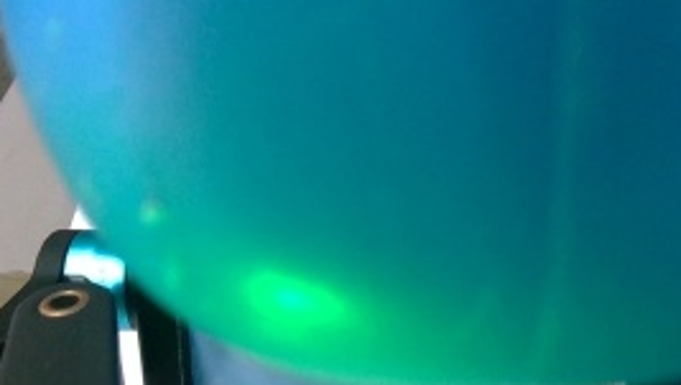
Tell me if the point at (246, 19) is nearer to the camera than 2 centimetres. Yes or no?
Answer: no
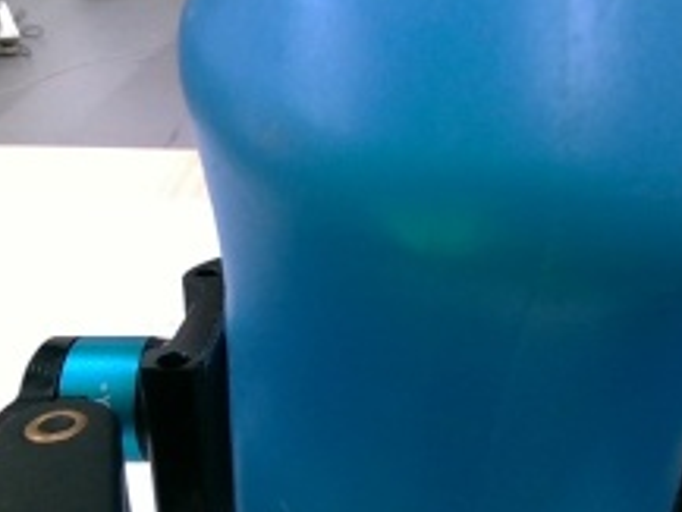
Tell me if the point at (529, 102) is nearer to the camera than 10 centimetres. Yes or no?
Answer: yes
